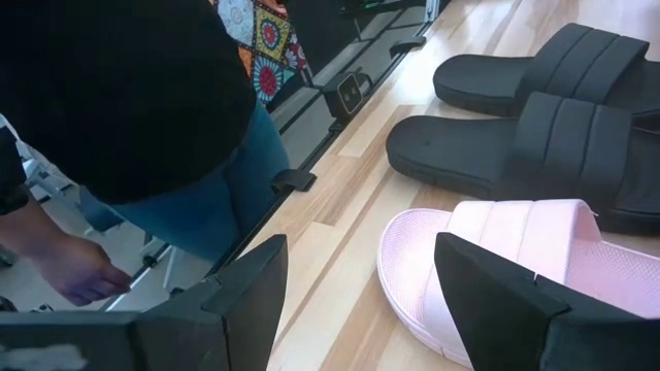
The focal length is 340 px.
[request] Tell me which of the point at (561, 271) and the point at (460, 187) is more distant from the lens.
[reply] The point at (460, 187).
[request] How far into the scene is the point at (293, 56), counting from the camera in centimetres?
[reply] 262.6 cm.
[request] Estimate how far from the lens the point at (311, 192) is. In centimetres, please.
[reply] 37.9 cm.
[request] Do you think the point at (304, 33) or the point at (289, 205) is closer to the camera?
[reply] The point at (289, 205).
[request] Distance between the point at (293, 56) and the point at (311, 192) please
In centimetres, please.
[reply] 248.9 cm.
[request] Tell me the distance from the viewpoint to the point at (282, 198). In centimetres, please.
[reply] 39.0 cm.
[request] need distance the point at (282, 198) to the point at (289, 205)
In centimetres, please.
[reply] 1.9 cm.
